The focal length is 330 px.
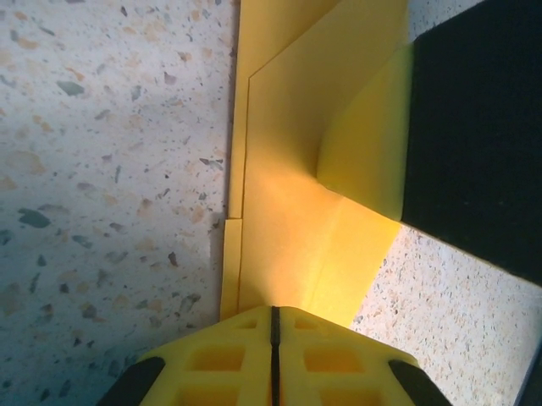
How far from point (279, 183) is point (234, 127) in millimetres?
21

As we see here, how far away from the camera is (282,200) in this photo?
0.10 meters

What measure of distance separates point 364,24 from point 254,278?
100 millimetres

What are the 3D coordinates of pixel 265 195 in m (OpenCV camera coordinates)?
(-0.002, -0.002, 0.094)

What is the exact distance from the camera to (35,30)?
0.201ft

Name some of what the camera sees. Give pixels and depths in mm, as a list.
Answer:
- flat folded paper [288,187]: 99 mm

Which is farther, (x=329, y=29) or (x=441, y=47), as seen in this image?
(x=329, y=29)

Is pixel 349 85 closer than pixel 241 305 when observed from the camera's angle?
No

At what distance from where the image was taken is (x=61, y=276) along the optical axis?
64 mm

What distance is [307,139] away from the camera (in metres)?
0.10

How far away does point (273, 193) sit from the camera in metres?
0.10

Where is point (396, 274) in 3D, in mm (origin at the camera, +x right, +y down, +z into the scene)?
(56, 32, 146)

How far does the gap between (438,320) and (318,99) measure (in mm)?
139

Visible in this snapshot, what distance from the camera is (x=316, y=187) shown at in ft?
0.35

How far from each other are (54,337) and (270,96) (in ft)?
0.26

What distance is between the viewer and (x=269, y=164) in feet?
0.31

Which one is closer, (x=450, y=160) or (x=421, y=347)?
(x=450, y=160)

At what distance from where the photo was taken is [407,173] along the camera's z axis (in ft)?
0.20
